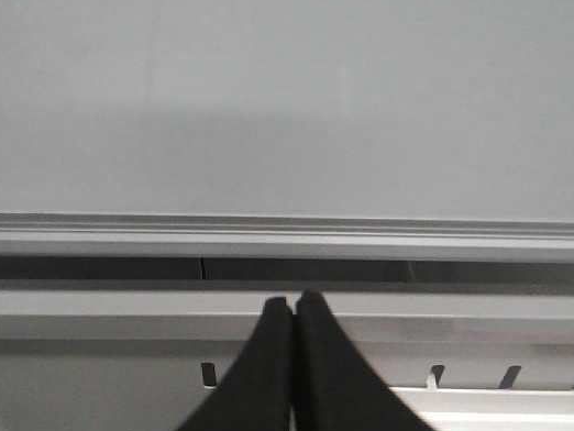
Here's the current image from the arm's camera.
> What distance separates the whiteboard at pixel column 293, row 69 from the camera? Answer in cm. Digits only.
19.2
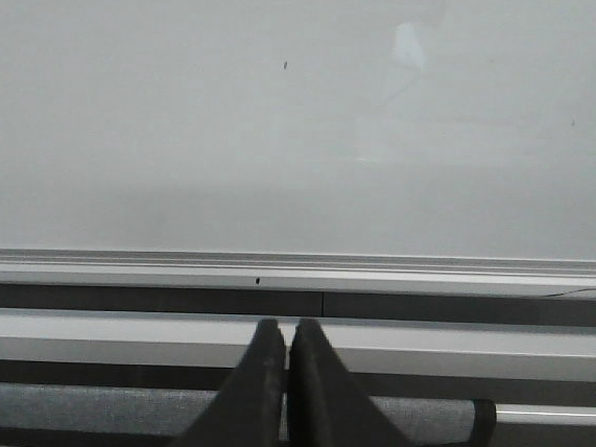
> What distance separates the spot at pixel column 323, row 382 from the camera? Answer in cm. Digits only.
8.5
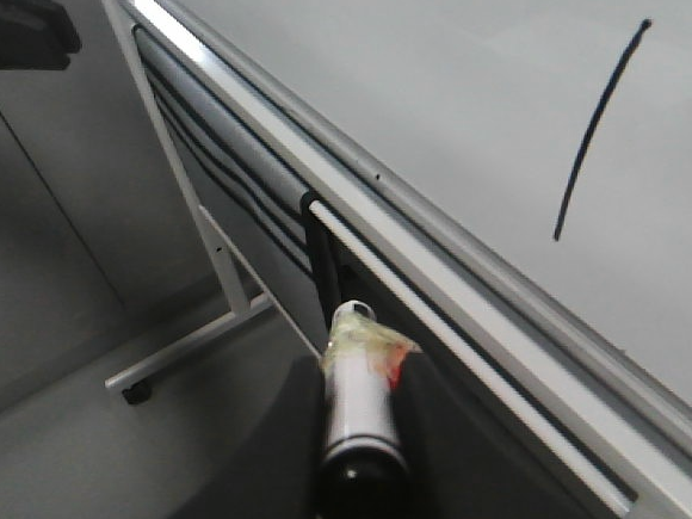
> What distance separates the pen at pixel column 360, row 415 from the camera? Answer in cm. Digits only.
9.0
